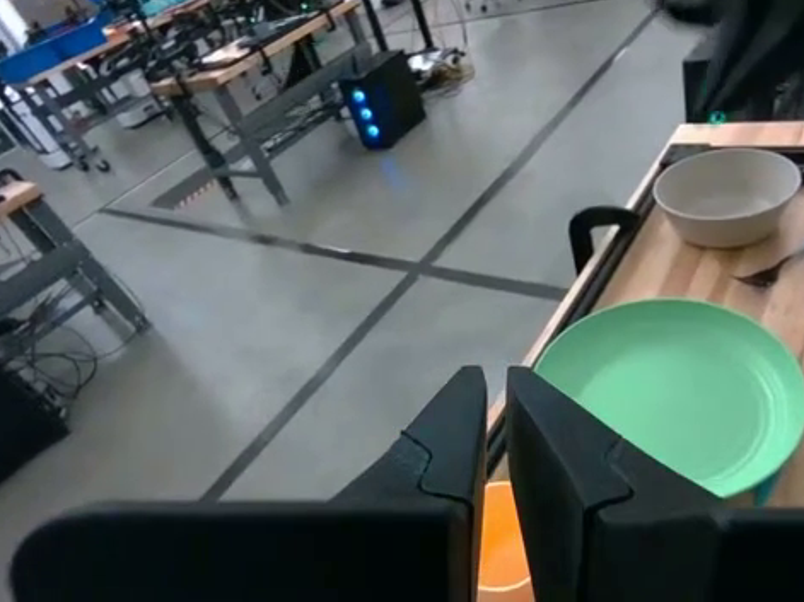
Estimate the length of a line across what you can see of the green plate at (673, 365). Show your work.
Real size ≈ 23.5 cm
Edge pixels: (593, 316), (793, 449)
Size in pixels = √((793 - 593)² + (449 - 316)²) = 240 px
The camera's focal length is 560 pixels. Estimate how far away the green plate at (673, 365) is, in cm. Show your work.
Distance = focal length · real size / size in pixels = 560 · 23.5 / 240 = 54.8 cm
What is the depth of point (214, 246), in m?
3.331
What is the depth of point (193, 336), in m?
2.649
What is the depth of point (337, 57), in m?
3.662
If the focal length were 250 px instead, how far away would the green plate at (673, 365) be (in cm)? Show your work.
Distance = focal length · real size / size in pixels = 250 · 23.5 / 240 = 24.5 cm
